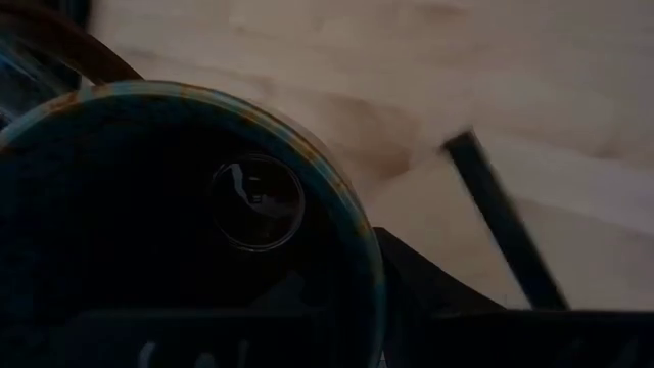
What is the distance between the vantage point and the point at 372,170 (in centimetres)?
30.6

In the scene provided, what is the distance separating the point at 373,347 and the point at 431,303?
28 millimetres

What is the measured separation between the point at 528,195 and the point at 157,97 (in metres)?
0.276

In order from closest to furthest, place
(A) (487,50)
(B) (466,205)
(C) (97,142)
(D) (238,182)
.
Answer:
1. (C) (97,142)
2. (D) (238,182)
3. (B) (466,205)
4. (A) (487,50)

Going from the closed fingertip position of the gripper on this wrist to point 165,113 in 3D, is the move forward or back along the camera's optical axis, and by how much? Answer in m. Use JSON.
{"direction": "back", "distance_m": 0.018}

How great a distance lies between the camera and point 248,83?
0.345 m

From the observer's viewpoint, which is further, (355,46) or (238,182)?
(355,46)

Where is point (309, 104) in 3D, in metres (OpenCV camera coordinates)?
(-0.020, -0.081, 0.324)

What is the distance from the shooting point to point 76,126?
0.081m

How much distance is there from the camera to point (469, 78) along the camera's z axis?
27.5 cm

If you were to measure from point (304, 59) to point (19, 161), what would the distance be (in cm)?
27.5

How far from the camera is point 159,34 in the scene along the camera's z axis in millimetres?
380

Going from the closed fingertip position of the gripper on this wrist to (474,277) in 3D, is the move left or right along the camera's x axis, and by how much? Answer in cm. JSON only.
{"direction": "right", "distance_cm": 9.6}

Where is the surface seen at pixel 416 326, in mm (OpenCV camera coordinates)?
(17, 28, 65)

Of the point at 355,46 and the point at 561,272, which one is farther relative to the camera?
the point at 355,46

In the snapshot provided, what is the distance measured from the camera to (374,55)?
30.0cm

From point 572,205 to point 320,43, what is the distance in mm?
257

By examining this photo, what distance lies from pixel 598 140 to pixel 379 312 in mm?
263

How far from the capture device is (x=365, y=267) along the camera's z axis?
77mm

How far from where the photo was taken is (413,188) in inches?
9.97

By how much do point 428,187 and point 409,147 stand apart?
58mm

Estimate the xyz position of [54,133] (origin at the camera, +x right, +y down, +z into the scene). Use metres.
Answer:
(-0.067, -0.013, 0.080)

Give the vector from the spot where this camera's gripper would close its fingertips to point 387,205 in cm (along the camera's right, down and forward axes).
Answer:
(3.6, -0.4, 15.2)

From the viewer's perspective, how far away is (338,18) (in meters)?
0.309

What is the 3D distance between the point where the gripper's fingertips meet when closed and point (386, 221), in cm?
15.7

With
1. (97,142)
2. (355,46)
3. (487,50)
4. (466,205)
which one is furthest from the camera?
(355,46)

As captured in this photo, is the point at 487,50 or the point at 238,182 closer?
the point at 238,182
